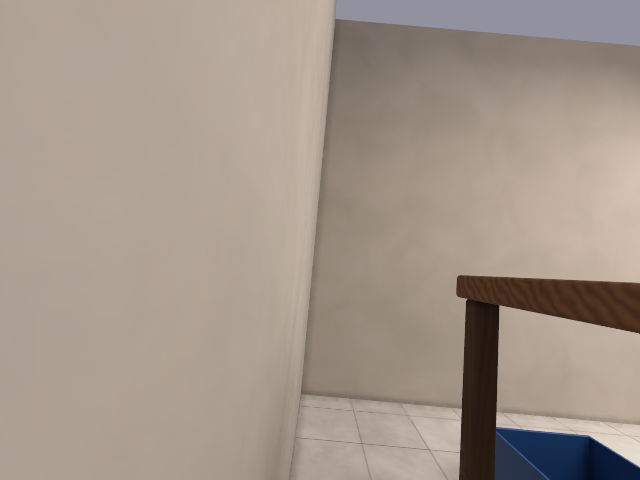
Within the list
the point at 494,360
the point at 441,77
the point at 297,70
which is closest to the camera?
the point at 297,70

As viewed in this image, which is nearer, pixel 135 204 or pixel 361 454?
pixel 135 204

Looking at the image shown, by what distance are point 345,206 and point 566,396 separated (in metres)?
1.754

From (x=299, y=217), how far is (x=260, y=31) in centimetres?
32.3

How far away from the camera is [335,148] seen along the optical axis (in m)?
1.883

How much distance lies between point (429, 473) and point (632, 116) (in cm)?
251.3

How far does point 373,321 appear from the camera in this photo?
1.775 meters

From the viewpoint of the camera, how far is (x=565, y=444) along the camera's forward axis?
1.078m

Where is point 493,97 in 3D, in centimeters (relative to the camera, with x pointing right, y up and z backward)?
(115.4, 94.7, -192.6)

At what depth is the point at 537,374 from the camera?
68.93 inches

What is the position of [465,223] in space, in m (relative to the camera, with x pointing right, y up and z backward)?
(0.924, 0.105, -1.840)

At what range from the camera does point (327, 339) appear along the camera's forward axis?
1.763 metres

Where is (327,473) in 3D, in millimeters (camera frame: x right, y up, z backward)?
(28, -867, -1076)

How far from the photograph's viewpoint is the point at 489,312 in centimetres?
59.0

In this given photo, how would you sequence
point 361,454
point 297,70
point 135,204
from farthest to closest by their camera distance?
point 361,454 → point 297,70 → point 135,204

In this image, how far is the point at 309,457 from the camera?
115.8cm

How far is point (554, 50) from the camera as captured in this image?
6.439ft

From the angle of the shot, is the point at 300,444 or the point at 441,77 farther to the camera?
the point at 441,77

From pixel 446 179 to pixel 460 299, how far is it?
0.764 meters

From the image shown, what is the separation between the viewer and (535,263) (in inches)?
71.56

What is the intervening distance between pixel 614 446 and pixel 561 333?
1.851ft

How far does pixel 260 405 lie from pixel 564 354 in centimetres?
224.3

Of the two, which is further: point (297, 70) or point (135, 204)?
point (297, 70)
